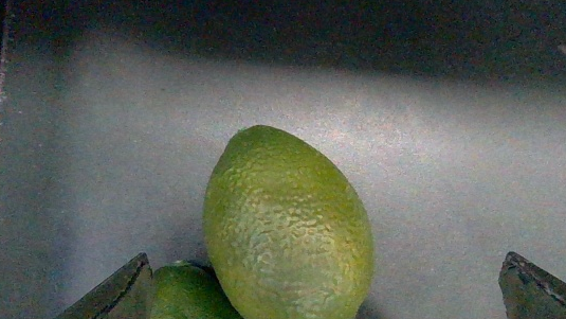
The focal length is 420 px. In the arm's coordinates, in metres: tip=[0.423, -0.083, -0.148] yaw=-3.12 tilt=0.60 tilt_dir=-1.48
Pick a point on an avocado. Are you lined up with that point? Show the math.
Avocado: pixel (288, 230)
Spot straight below the gripper: (311, 247)
Offset right in the picture ≈ -0.008 m
Offset up in the picture ≈ 0.005 m
Picture right, in the arm's axes = (cos(yaw), sin(yaw)) = (cos(-3.12), sin(-3.12)) = (-1.000, -0.022)
Picture up, in the arm's axes = (-sin(yaw), cos(yaw)) = (0.022, -1.000)
Move = offset right * picture right + offset up * picture up = -0.008 * (-1.000, -0.022) + 0.005 * (0.022, -1.000) = (0.008, -0.005) m
Target = tip + move = (0.423, -0.083) + (0.008, -0.005) = (0.431, -0.088) m
Length of the move = sqrt(0.008^2 + (-0.005)^2) = 0.009 m
Lined up (within 0.02 m)? 0.009 < 0.02, so yes
